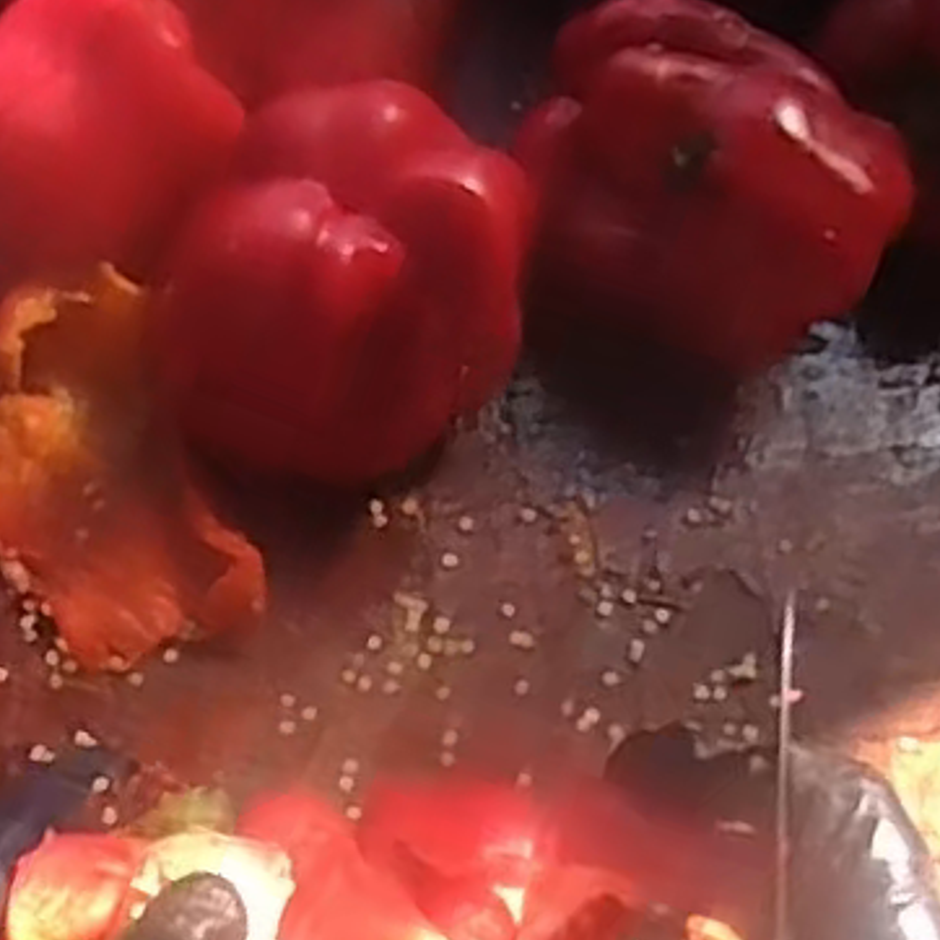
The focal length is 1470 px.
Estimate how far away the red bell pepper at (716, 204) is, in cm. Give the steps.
Edge pixels: (553, 46), (895, 241)
Actual size ≈ 11.1 cm
Apparent size = √((895 - 553)² + (241 - 46)²) = 394 px
Distance = focal length · actual size / apparent size = 1470 · 11.1 / 394 = 41.4 cm
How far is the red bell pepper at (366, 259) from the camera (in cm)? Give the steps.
Edge pixels: (346, 84), (346, 487)
Actual size ≈ 10.6 cm
Apparent size = 487 - 84 = 403 px
Distance = focal length · actual size / apparent size = 1470 · 10.6 / 403 = 38.7 cm
